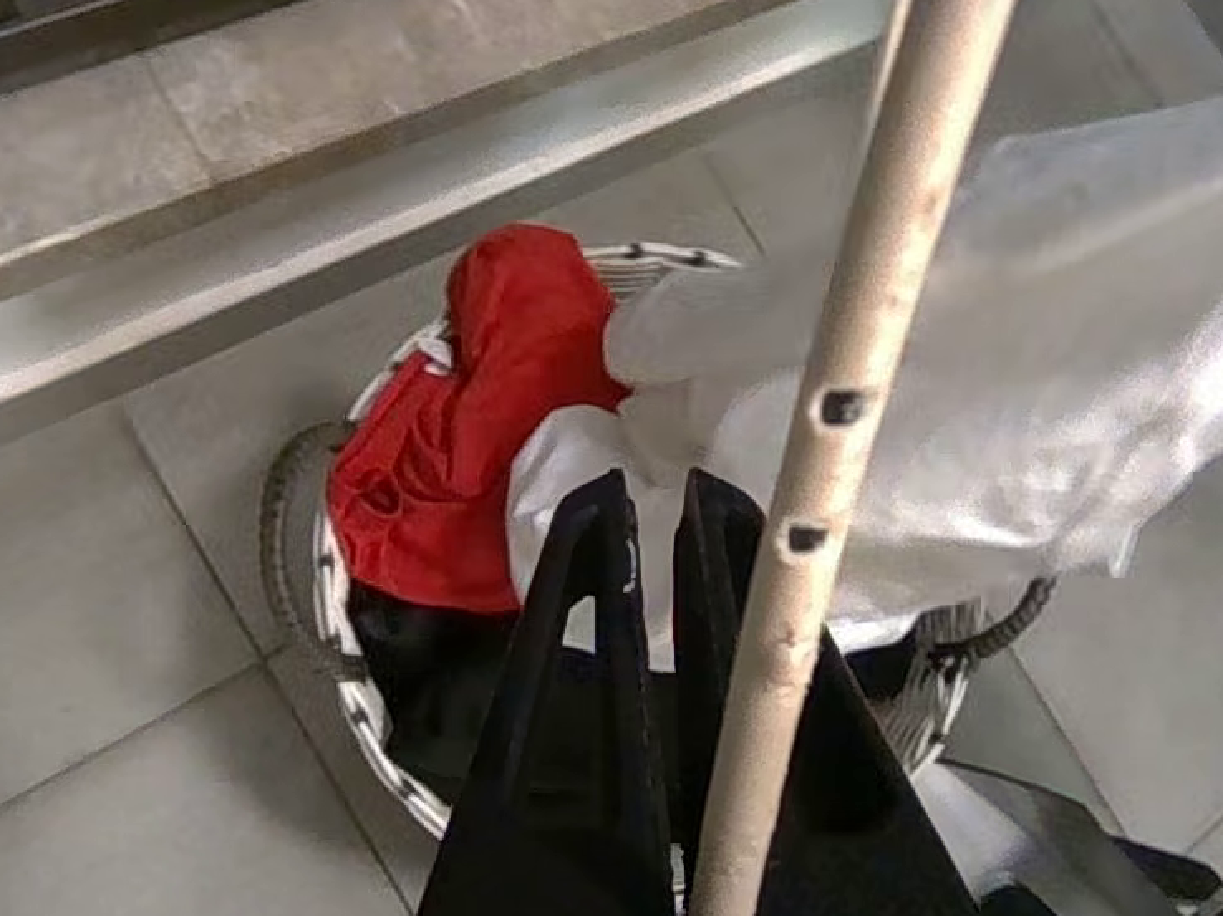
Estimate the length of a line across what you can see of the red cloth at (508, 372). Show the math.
Physical span ≈ 20.2 cm
Opposite edges: (395, 595), (575, 243)
Span in pixels = √((575 − 395)² + (595 − 243)²) = 395 px
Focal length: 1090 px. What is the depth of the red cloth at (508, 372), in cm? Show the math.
Distance = focal length × physical span ÷ span in pixels = 1090 × 20.2 ÷ 395 = 55.7 cm
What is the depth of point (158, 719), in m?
0.807
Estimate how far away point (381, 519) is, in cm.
54.3
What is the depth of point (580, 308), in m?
0.544
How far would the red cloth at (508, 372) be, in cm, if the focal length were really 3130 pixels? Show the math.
Distance = focal length × physical span ÷ span in pixels = 3130 × 20.2 ÷ 395 = 160.1 cm
